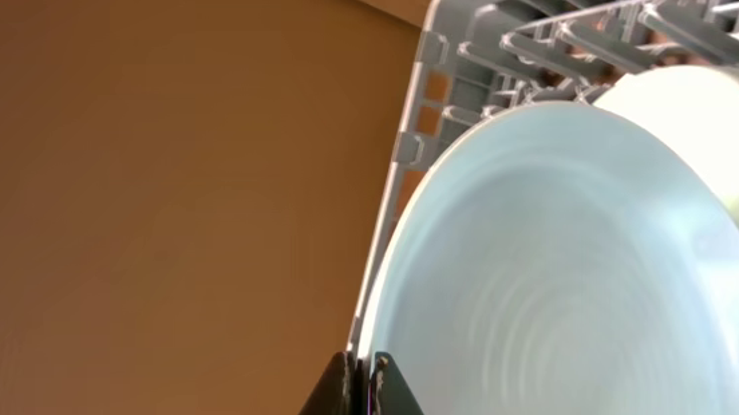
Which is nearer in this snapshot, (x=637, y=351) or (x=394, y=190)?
(x=637, y=351)

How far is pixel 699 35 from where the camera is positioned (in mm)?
244

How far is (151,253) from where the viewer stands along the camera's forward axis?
1.843 feet

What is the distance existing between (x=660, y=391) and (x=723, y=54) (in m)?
0.211

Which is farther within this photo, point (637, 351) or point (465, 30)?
point (465, 30)

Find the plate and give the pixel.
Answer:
(568, 287)

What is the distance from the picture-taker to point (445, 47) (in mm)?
408

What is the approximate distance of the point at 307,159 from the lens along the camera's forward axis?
2.045 feet

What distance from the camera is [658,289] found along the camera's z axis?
0.150m

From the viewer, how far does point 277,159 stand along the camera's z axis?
0.610 metres

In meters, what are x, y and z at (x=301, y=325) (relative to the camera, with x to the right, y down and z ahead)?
(-0.098, 0.171, 0.622)

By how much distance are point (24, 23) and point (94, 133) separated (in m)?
0.145

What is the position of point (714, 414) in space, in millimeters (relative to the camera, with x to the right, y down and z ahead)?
(123, 74, 151)

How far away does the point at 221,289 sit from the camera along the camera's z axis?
588 mm

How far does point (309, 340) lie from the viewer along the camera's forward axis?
2.057ft

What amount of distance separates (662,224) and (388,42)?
22.61 inches

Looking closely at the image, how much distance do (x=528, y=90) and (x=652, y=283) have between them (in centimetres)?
27.3

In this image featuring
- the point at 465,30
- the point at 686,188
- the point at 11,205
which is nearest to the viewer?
the point at 686,188
